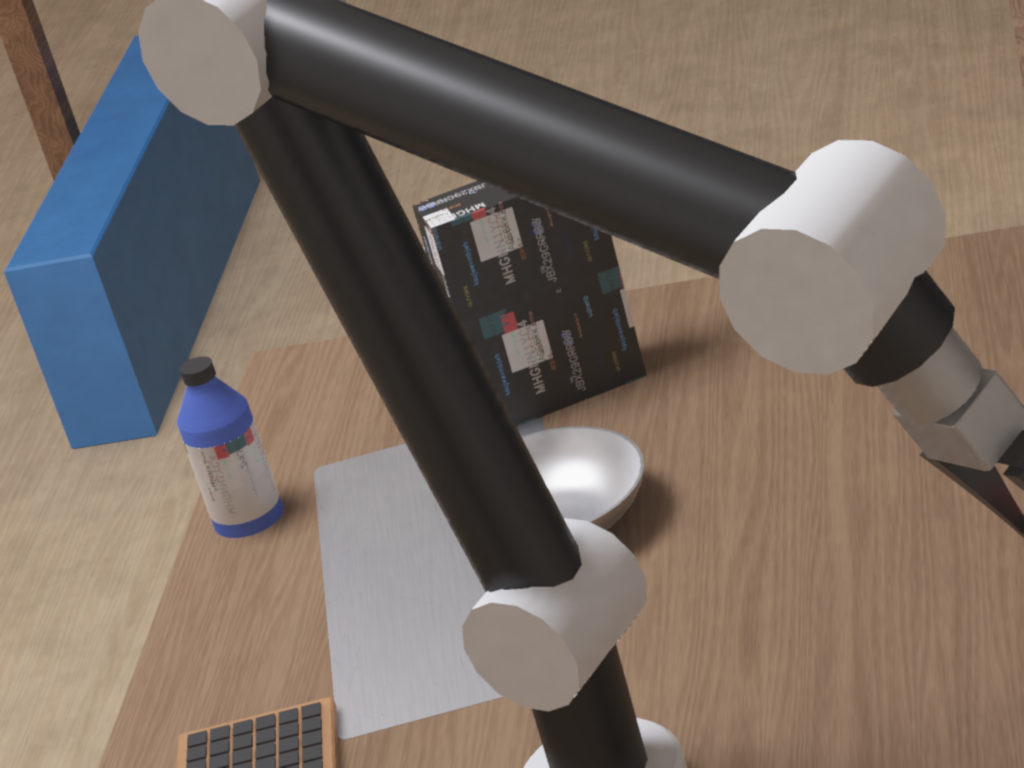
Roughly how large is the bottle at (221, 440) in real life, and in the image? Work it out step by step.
Physical span: about 17.3 cm
Edge pixels: (193, 358), (254, 533)
Span in pixels = sqrt((254 - 193)^2 + (533 - 358)^2) = 185 px
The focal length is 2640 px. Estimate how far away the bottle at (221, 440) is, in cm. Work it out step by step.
Depth = focal length * physical span / span in pixels = 2640 * 17.3 / 185 = 246.9 cm
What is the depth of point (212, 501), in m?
2.39
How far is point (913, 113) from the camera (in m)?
4.25
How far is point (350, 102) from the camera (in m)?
1.62
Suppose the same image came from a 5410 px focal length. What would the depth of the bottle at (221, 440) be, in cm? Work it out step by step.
Depth = focal length * physical span / span in pixels = 5410 * 17.3 / 185 = 505.9 cm
